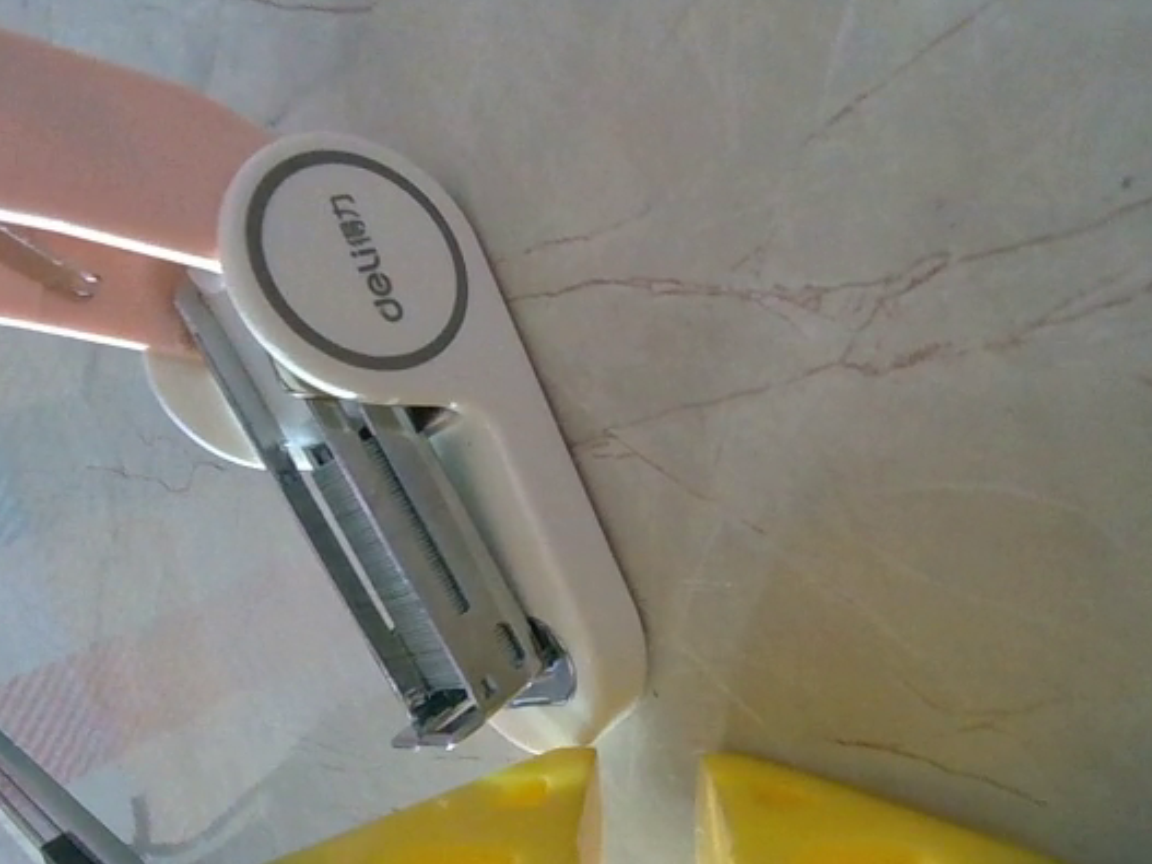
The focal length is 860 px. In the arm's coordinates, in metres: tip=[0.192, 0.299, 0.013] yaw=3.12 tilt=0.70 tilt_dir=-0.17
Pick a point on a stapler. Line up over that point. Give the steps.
Stapler: at (506, 466)
Spot straight below the gripper: (670, 775)
Error right in the picture ≈ -0.013 m
Error up in the picture ≈ 0.037 m
Picture right, in the arm's axes = (cos(yaw), sin(yaw)) = (cos(3.12), sin(3.12)) = (-1.000, 0.022)
Picture up, in the arm's axes = (-sin(yaw), cos(yaw)) = (-0.022, -1.000)
Move = error right × picture right + error up × picture up = -0.013 × (-1.000, 0.022) + 0.037 × (-0.022, -1.000) = (0.012, -0.037) m
New position = tip + move = (0.192, 0.299) + (0.012, -0.037) = (0.204, 0.262) m
Distance to move = √(0.012² + (-0.037)²) = 0.039 m
Lined up to begin with (within 0.02 m)? 0.039 ≥ 0.02, so no
